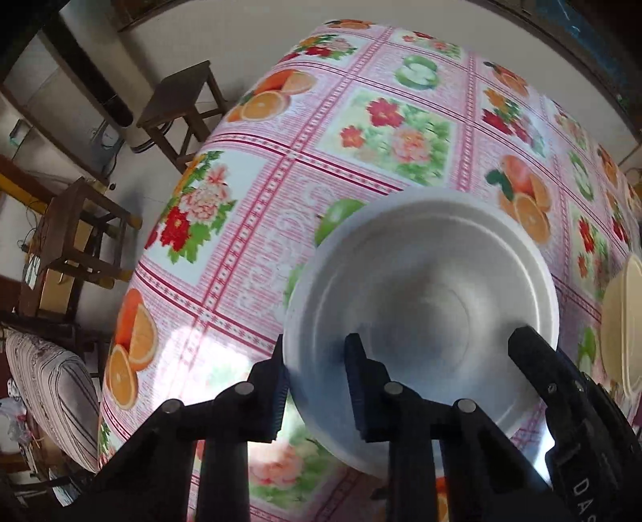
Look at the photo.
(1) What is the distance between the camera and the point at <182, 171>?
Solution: 1003 mm
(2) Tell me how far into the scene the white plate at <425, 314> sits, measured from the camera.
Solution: 124 mm
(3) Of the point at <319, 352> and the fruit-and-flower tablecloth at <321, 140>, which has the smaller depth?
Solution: the point at <319, 352>
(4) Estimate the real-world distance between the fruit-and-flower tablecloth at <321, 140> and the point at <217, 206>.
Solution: 88 mm
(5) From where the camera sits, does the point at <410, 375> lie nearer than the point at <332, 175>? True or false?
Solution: true
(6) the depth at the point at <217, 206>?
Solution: 148 mm
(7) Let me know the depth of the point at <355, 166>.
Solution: 156 mm
